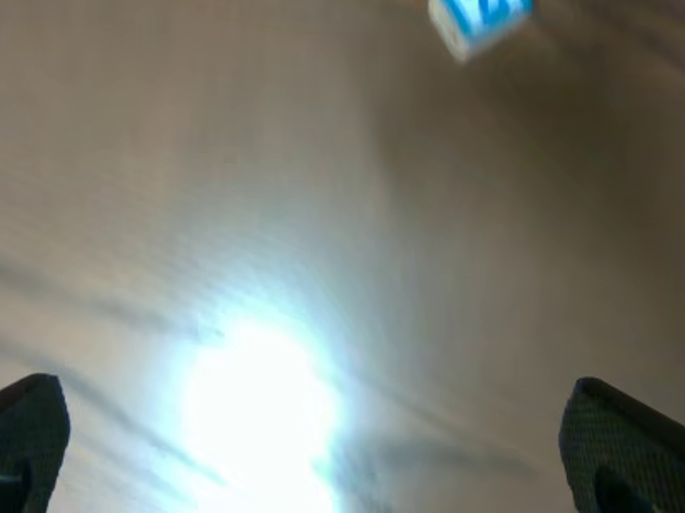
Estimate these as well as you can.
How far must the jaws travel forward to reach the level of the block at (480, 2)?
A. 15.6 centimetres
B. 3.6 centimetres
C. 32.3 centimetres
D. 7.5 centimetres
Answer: A
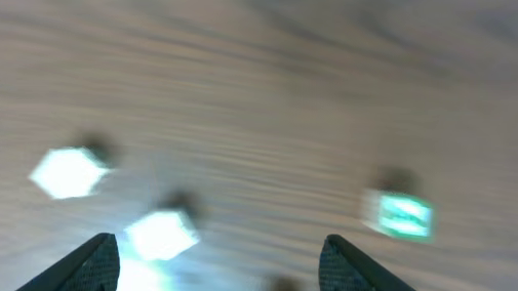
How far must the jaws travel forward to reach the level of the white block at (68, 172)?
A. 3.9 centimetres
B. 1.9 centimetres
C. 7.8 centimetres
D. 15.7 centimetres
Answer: D
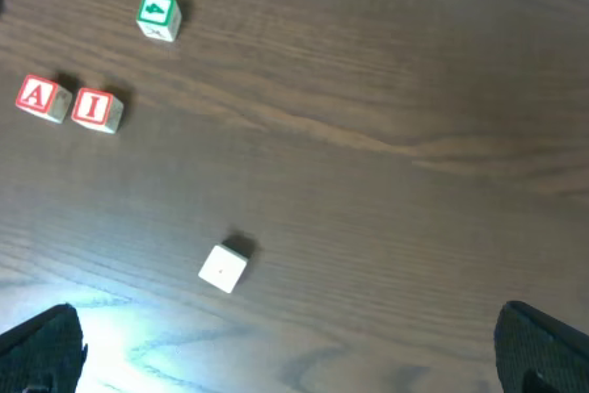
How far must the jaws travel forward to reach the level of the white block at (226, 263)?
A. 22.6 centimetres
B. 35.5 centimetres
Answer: A
